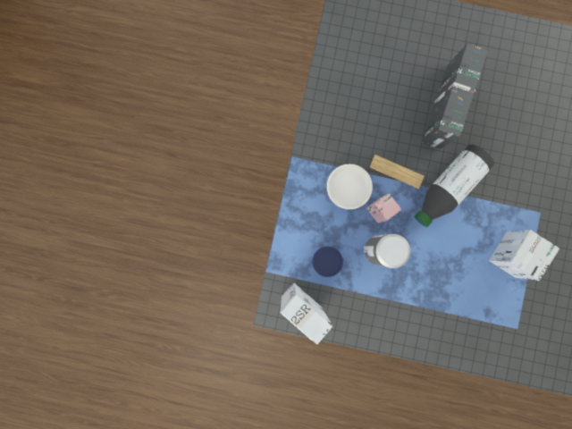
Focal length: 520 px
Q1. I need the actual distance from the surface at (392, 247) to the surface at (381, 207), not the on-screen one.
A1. Around 79 millimetres

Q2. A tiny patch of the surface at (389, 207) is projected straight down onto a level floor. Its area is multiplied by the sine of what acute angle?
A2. Around 90 degrees

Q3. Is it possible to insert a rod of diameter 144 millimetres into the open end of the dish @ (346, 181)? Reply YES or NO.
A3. NO

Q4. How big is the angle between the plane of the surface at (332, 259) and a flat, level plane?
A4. Around 0 degrees

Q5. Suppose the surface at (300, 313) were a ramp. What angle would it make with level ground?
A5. Around 0 degrees

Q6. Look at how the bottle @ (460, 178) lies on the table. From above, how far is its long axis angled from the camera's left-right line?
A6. Around 47 degrees

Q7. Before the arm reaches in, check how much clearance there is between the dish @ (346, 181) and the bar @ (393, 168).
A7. Around 15 millimetres

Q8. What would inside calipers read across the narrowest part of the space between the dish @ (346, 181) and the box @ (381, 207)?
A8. Around 9 millimetres

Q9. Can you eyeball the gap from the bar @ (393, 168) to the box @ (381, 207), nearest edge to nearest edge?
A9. Around 44 millimetres

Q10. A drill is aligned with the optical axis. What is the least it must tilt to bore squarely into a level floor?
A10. Around 3 degrees

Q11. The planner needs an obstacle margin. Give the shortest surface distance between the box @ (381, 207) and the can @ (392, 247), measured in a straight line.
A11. Around 23 millimetres

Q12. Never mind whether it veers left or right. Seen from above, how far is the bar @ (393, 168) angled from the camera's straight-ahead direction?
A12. Around 66 degrees

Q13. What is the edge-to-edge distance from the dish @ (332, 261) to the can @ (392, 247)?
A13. Around 40 millimetres

